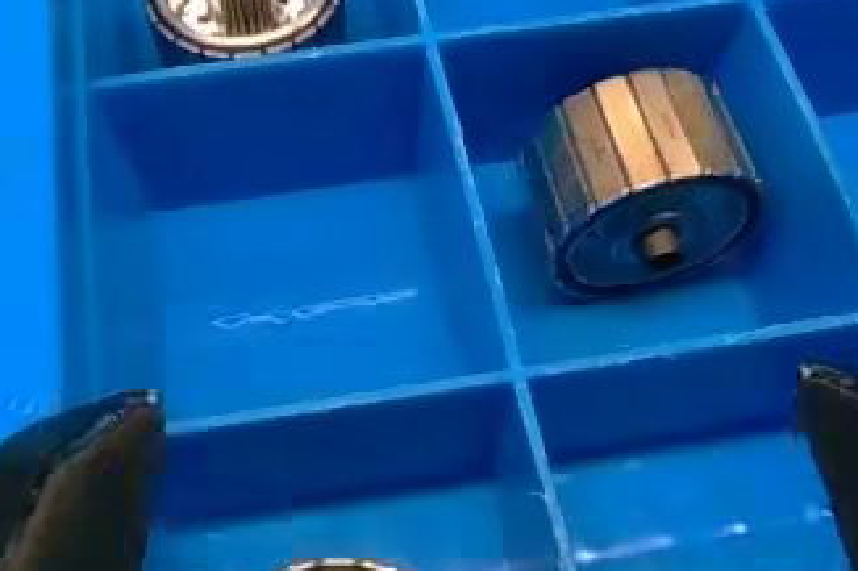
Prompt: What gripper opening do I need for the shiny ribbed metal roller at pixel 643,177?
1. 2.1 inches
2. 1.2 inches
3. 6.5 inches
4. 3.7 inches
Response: 2

